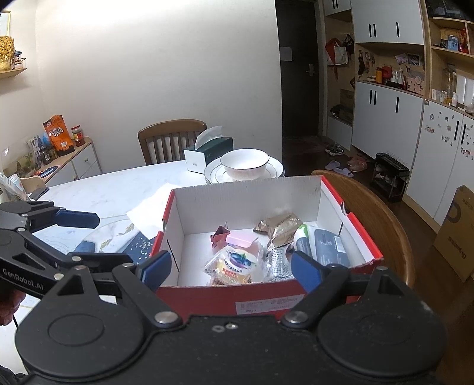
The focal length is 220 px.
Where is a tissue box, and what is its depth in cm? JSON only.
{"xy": [198, 158], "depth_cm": 63.9}
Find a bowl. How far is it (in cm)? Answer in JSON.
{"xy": [249, 158], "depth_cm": 55.0}
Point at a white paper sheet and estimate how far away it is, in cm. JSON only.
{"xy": [147, 215], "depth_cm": 50.5}
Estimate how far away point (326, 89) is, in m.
2.581
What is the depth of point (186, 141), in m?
1.334
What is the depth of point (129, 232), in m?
0.462
